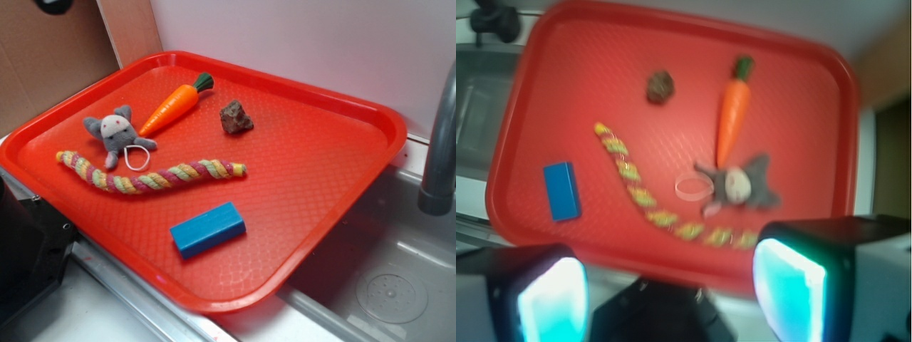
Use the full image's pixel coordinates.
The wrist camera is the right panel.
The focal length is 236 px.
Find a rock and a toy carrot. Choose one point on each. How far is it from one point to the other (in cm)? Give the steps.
Rock: pixel (660, 86), depth ≈ 27.1 cm
Toy carrot: pixel (732, 112), depth ≈ 26.7 cm
Difference across the image ≈ 8.8 cm
Depth difference = 27.1 - 26.7 = 0.4 cm
Straight-line distance = √(difference across the image² + depth difference²) = √(8.8² + 0.4²) = 8.8 cm
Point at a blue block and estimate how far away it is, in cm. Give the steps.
Pixel: (562, 190)
Edge pixels: (556, 164), (567, 219)
Apparent span = √((567 - 556)² + (219 - 164)²) = 56 px
Actual span ≈ 6.3 cm
Depth = focal length × actual span / apparent span = 236 × 6.3 / 56 = 26.6 cm
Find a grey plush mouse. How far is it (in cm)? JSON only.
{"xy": [739, 184], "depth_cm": 25.7}
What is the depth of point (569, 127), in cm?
27.5
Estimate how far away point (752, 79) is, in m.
0.29
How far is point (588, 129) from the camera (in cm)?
27.5
